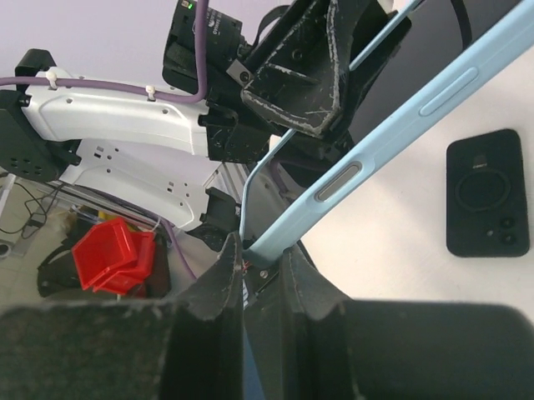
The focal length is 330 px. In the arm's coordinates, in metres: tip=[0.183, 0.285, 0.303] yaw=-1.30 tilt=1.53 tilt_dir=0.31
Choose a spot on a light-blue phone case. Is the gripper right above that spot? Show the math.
Light-blue phone case: pixel (511, 37)
Going straight down, the gripper lands at: (464, 348)
Gap right in the picture ≈ 0.109 m
Gap up in the picture ≈ 0.014 m
Picture right, in the arm's axes = (cos(yaw), sin(yaw)) = (cos(-1.30), sin(-1.30)) = (0.267, -0.964)
Picture up, in the arm's axes = (-sin(yaw), cos(yaw)) = (0.964, 0.267)
Move = gap right × picture right + gap up × picture up = 0.109 × (0.267, -0.964) + 0.014 × (0.964, 0.267) = (0.043, -0.101) m
Target = tip + move = (0.183, 0.285) + (0.043, -0.101) = (0.226, 0.184) m
Length of the move = √(0.043² + (-0.101)²) = 0.110 m
Lined up (within 0.02 m)? 0.110 ≥ 0.02, so no
